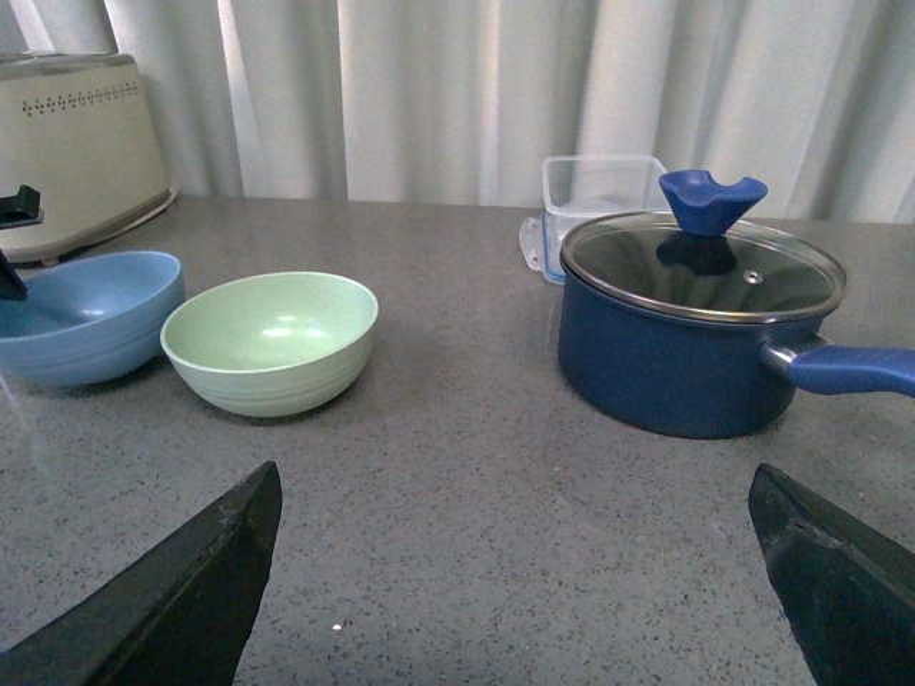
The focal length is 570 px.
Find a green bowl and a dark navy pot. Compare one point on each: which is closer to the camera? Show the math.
Green bowl: pixel (273, 343), depth ≈ 42.3 cm
Dark navy pot: pixel (692, 336), depth ≈ 30.7 cm
Compare the depths: 30.7 < 42.3
Closer: dark navy pot
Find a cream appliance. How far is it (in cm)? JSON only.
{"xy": [80, 136], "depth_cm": 60.4}
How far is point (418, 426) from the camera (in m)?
0.36
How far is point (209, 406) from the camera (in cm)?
37.5
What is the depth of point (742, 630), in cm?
24.0
